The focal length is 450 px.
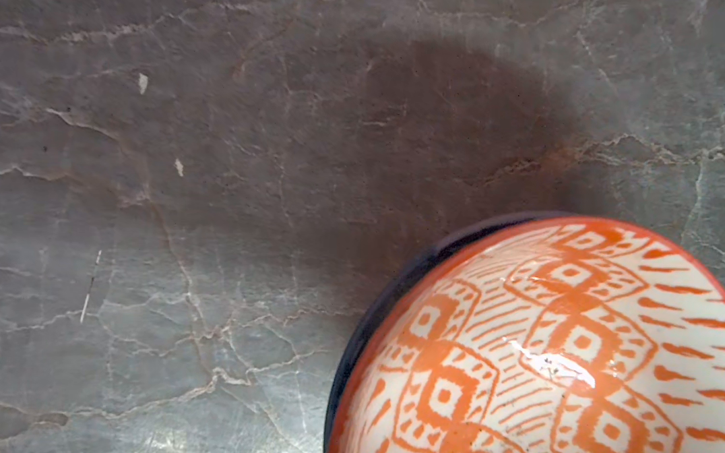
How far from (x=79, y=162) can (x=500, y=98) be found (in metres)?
0.153

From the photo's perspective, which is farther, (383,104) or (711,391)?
(383,104)

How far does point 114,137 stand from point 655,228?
20.9 cm

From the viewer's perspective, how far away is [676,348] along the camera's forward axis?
12.5 cm

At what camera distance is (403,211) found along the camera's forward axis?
0.173 meters

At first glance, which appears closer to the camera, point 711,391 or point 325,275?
point 711,391

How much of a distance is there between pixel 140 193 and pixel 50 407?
0.079 meters

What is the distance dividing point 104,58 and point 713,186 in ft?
0.779

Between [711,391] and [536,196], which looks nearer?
[711,391]

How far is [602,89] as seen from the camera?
178mm

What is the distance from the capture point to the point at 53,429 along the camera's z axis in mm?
165

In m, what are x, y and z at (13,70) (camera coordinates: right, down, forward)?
(-0.118, -0.049, 0.160)

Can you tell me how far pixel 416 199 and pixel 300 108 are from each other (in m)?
0.053

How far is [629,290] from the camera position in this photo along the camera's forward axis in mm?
126

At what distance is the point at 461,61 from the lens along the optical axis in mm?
173

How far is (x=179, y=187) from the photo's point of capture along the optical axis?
0.166 metres

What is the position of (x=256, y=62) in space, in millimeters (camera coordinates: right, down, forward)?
(-37, -54, 167)

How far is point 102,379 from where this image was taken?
0.166m

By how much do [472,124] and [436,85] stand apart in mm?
19

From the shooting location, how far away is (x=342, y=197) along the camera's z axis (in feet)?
0.561

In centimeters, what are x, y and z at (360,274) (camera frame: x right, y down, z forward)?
(-0.1, 1.7, 17.3)
